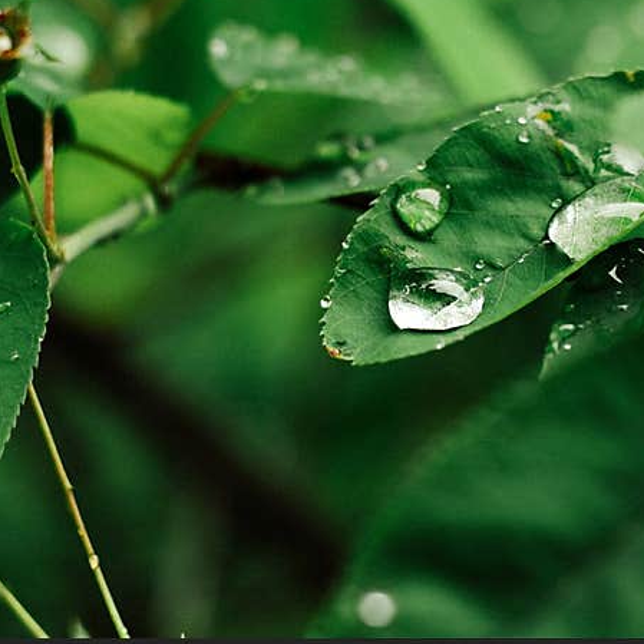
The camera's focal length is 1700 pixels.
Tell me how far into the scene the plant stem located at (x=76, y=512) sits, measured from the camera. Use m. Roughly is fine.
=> 0.12 metres
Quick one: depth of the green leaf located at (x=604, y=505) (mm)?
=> 128 millimetres
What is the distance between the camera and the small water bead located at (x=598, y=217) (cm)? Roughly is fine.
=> 12 centimetres
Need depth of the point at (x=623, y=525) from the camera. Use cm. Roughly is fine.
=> 13 centimetres
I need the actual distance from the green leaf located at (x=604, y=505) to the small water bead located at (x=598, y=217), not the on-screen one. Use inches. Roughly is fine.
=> 1 inch
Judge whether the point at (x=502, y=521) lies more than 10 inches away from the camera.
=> No
